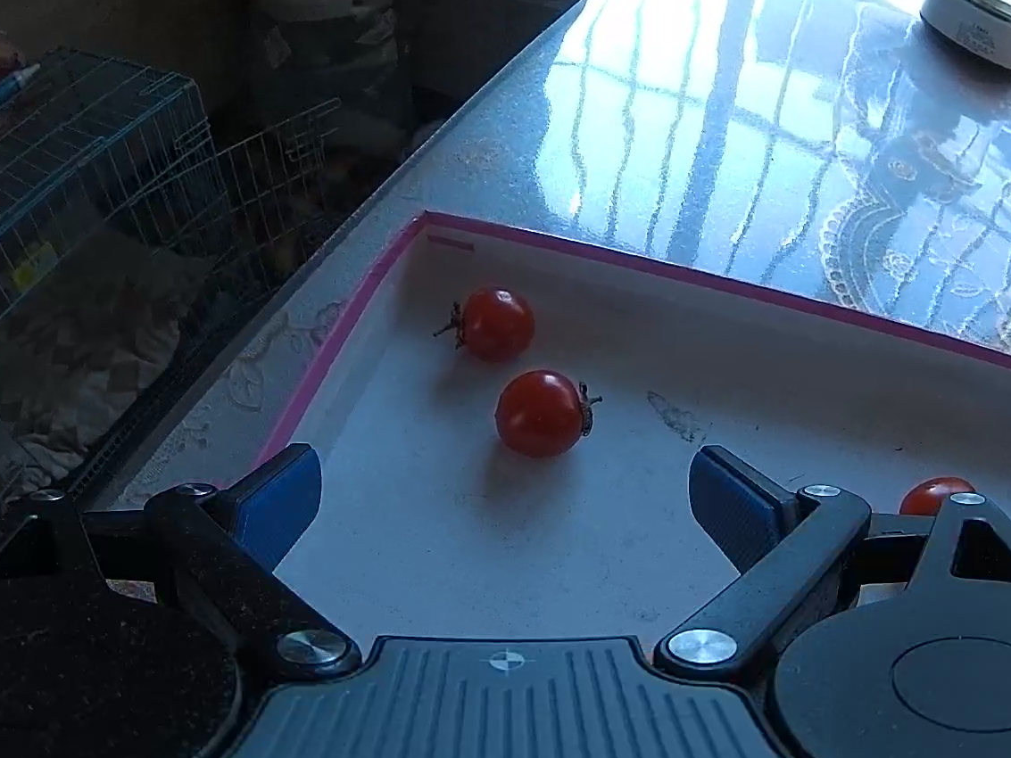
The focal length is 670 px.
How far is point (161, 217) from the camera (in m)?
0.972
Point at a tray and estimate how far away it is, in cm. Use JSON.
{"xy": [441, 533], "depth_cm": 19.2}
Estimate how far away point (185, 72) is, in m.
1.381
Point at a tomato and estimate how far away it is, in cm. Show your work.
Location: (544, 412)
Endpoints: (499, 399), (590, 430)
Span in pixels = sqrt((590 - 499)^2 + (430 - 399)^2) = 96 px
True span ≈ 3.0 cm
Distance from the camera = focal length * true span / span in pixels = 670 * 3.0 / 96 = 20.9 cm
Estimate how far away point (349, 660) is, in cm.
6.1
